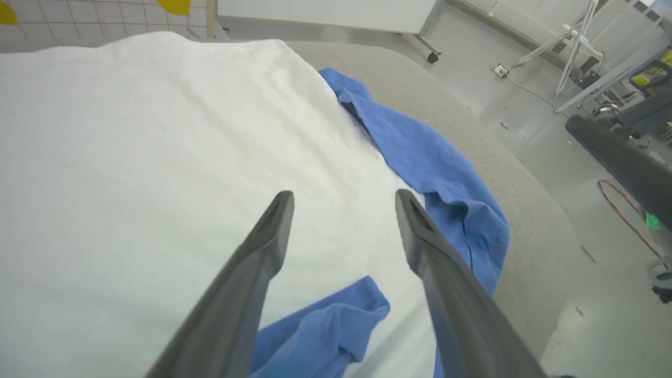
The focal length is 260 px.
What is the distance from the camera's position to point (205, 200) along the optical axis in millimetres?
174

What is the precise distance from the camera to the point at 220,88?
246 millimetres

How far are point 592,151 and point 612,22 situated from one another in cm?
148.9

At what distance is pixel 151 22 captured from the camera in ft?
2.105

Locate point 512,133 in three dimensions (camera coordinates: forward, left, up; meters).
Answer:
(1.269, -0.893, 0.233)

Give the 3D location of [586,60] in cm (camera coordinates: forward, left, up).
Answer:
(199.6, -205.7, 97.5)

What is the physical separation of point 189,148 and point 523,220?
354 millimetres

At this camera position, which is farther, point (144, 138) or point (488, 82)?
point (488, 82)

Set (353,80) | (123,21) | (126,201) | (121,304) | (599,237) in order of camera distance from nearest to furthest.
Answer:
(121,304)
(126,201)
(353,80)
(123,21)
(599,237)

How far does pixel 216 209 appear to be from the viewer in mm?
174

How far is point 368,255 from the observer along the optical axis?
0.638 ft

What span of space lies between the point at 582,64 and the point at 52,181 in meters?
3.028

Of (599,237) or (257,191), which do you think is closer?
(257,191)

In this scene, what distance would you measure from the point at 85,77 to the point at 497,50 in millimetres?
2573

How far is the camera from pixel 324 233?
192mm

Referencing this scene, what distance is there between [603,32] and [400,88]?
2.981m

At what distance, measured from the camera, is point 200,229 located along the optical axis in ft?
0.533

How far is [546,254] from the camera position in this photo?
274mm

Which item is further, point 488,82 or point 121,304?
point 488,82

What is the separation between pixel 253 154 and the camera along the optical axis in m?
0.212

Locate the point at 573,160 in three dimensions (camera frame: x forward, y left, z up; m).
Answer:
(1.330, -1.279, 0.101)

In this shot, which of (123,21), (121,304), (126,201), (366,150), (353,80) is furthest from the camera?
(123,21)

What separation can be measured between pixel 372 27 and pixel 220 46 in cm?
117.2
